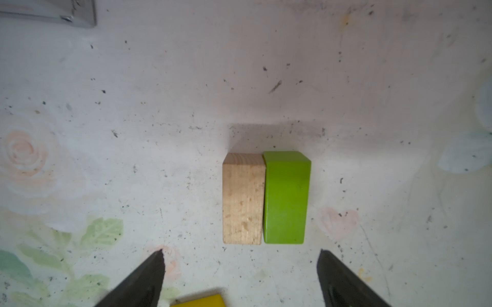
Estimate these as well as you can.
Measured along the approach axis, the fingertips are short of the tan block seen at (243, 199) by 3.4 centimetres.
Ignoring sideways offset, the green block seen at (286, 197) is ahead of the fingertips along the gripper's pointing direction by 3.3 centimetres.
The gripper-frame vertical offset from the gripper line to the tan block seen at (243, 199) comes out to 1.2 centimetres up.
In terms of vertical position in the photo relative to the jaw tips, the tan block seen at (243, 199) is further up.
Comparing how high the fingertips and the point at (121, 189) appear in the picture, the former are lower.
